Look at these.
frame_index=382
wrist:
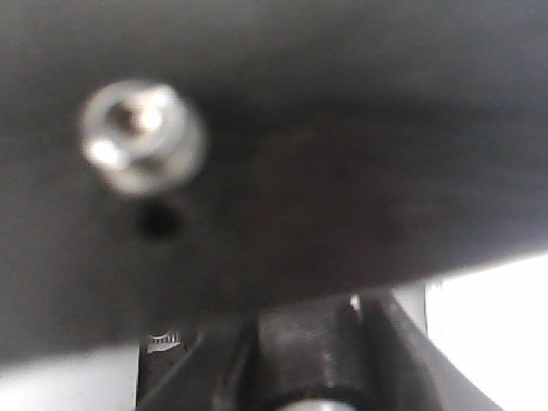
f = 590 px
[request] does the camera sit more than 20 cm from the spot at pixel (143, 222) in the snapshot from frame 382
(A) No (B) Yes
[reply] A
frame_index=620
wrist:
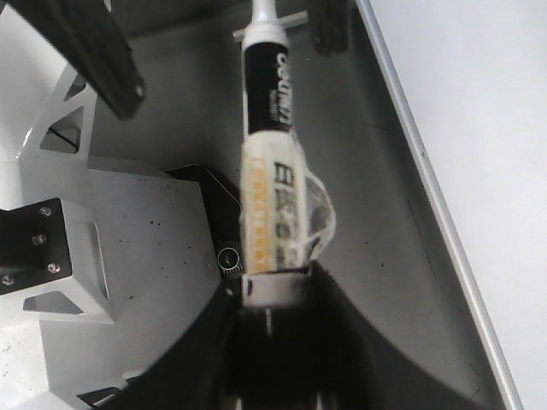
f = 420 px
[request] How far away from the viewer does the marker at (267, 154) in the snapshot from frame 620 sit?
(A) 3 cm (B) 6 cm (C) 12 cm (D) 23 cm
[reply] C
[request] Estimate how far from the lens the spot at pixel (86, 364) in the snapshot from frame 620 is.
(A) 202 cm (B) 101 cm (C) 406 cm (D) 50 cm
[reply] D
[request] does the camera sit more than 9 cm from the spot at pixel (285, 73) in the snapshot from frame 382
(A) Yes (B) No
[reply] A
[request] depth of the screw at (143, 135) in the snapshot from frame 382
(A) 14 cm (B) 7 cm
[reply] A
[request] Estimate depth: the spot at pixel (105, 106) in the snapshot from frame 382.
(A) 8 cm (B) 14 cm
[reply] B
